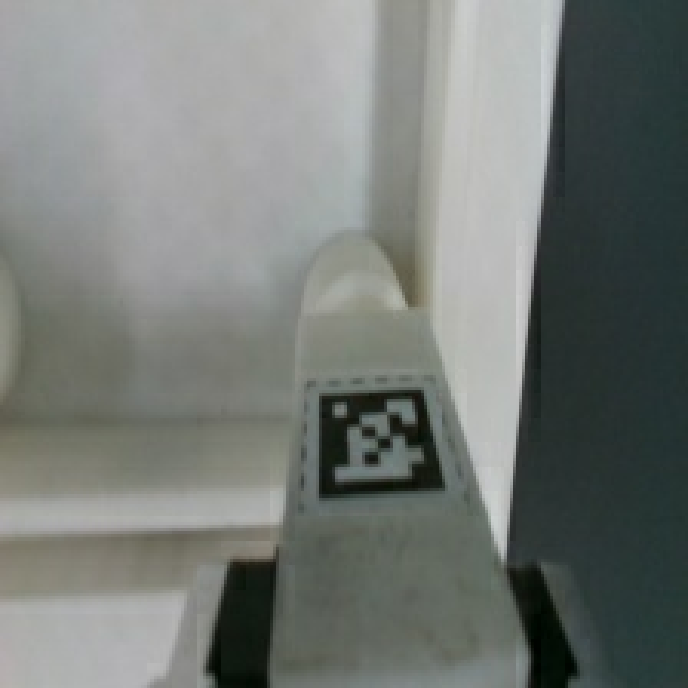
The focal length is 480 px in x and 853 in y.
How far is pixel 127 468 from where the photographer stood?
142 mm

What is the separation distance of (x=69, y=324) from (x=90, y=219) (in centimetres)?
2.0

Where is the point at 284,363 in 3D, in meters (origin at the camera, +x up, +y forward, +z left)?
(-0.005, 0.159, 0.021)

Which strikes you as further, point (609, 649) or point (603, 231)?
point (609, 649)

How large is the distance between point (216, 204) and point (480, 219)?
0.254 ft

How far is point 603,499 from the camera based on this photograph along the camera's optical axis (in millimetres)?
182

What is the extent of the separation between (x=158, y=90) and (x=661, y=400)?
0.180 meters

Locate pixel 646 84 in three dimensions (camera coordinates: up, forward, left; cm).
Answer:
(4.5, 15.4, -9.4)

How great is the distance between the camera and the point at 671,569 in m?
0.192

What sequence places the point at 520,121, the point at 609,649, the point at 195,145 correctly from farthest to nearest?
the point at 609,649 > the point at 195,145 > the point at 520,121

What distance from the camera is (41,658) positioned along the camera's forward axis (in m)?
0.141

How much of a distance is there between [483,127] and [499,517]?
65 mm

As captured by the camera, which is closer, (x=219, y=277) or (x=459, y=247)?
(x=459, y=247)

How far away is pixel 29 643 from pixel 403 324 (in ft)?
0.400

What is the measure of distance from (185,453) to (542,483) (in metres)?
0.125

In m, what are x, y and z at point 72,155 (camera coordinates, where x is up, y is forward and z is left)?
(0.030, 0.140, 0.080)

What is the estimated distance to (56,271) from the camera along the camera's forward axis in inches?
5.75

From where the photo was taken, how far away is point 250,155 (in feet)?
0.476

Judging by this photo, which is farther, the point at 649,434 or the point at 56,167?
the point at 649,434

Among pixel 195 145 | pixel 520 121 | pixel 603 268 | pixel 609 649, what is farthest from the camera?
pixel 609 649

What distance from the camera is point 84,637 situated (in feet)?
0.461

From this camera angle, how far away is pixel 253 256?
15.1 centimetres

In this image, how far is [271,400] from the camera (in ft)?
0.528
